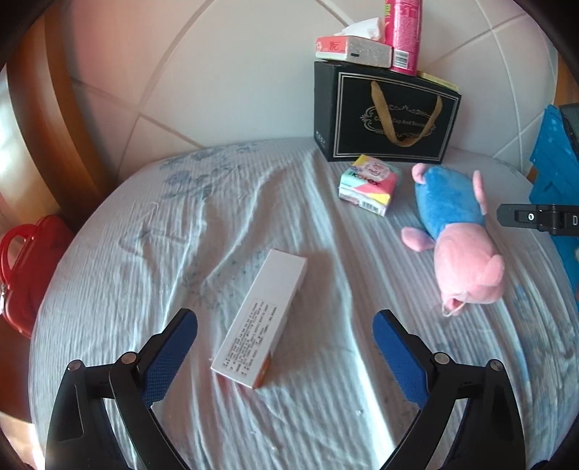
Estimate how far from the lens point 204,328 is. Use inches. A rough figure will do.
8 inches.
Estimate how far from the lens the bed at pixel 144,224 is. Use inches. A rough figure will do.
12 inches.
What's the camera depth reading for point 181,416? Use inches. A rough figure will do.
6 inches.
i need the depth for point 133,216
Use inches. A rough figure will do.
13 inches.
